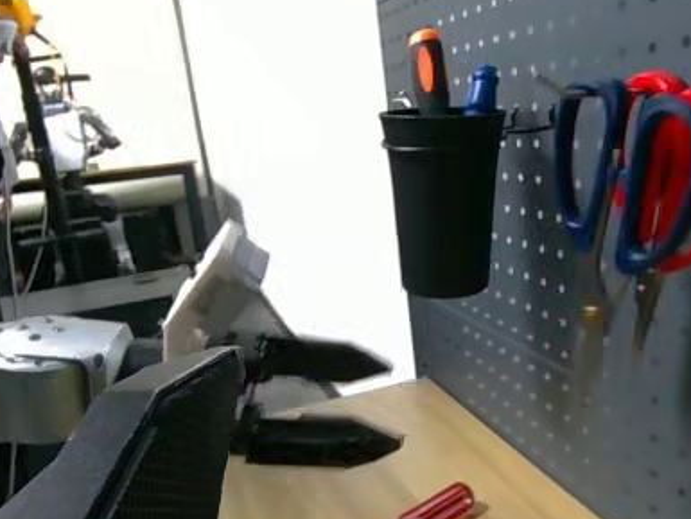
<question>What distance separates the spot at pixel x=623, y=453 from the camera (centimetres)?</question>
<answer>44.6 cm</answer>
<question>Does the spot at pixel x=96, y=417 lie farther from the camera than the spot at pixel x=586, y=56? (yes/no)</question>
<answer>No</answer>
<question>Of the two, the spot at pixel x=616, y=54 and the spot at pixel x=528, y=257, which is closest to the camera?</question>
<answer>The spot at pixel x=616, y=54</answer>
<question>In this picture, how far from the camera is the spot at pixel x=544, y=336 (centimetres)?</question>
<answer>53.1 cm</answer>
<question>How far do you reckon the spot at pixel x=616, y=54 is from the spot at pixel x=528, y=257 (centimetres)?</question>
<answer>18.1 cm</answer>
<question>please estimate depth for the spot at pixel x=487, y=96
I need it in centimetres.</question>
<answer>43.3 cm</answer>
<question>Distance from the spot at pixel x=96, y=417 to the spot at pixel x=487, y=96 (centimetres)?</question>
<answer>39.2 cm</answer>
